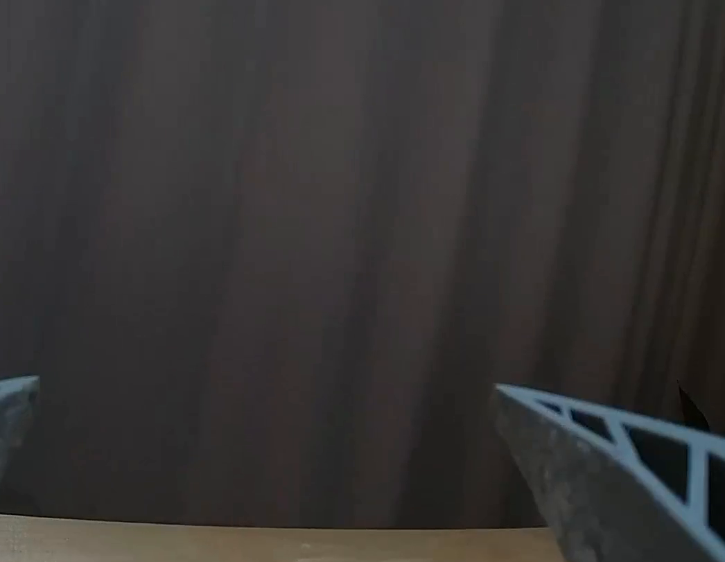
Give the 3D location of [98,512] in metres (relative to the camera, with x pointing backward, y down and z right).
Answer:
(-1.004, 0.361, -0.396)

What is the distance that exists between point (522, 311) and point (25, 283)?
79.8cm

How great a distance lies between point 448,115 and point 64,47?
0.590m

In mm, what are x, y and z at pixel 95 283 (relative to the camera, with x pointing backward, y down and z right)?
(-927, 10, -376)

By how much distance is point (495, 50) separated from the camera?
1.083m

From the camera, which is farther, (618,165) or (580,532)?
(618,165)

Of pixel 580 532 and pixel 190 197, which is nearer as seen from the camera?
pixel 580 532

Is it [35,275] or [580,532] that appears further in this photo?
[35,275]

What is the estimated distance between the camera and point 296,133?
1.006 m

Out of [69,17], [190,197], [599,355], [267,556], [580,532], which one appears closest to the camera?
[580,532]

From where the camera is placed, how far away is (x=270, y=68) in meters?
0.978

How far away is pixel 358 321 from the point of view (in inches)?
43.55

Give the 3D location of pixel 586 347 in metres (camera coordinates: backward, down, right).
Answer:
(-1.265, 0.123, 0.405)

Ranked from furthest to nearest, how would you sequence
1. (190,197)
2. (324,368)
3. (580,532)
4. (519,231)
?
(519,231) > (324,368) > (190,197) > (580,532)

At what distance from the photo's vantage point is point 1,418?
0.315ft

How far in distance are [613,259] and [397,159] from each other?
461mm

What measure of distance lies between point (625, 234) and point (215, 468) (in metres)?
0.821

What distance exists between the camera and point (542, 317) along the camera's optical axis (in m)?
1.207

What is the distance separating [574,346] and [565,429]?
121.8cm

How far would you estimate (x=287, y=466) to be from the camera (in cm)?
109.7

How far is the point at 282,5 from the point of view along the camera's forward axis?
0.968 meters

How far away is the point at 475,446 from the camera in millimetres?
1204

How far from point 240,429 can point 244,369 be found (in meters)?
0.098
